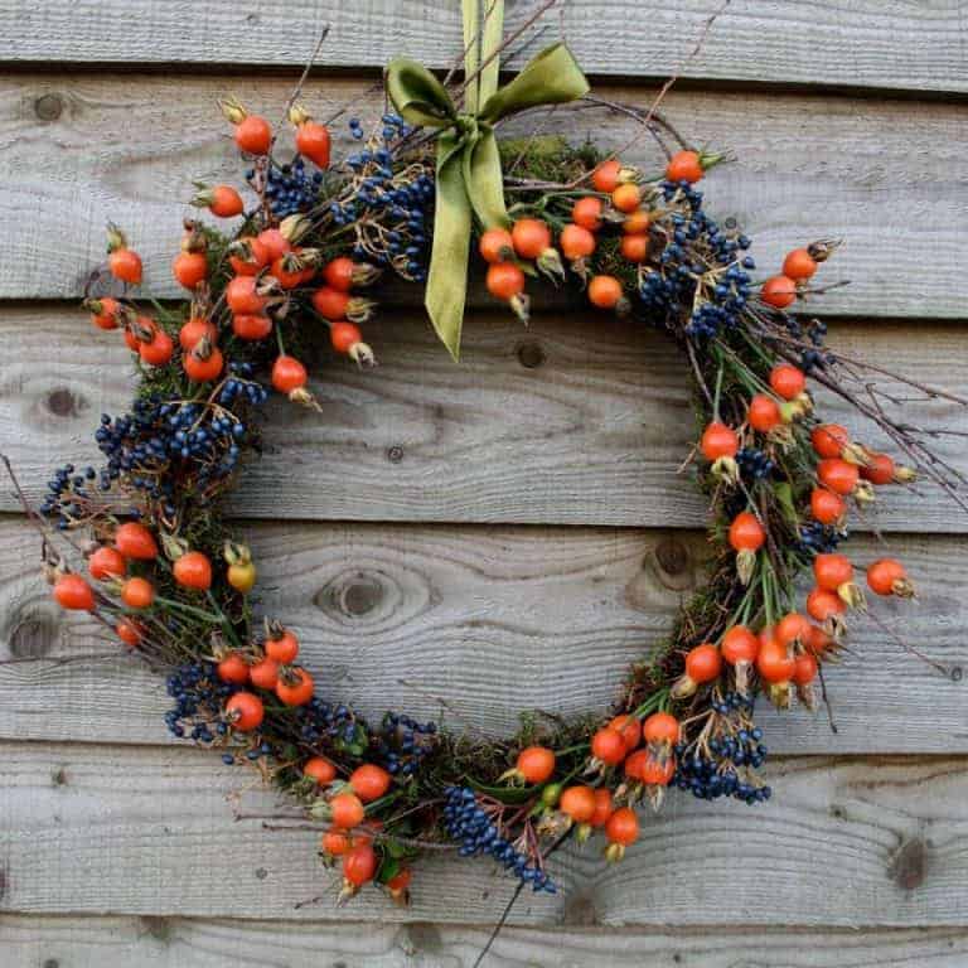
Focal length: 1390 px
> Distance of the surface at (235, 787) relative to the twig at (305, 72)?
362 mm
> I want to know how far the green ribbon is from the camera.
665 mm
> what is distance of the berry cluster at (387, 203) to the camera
646 mm
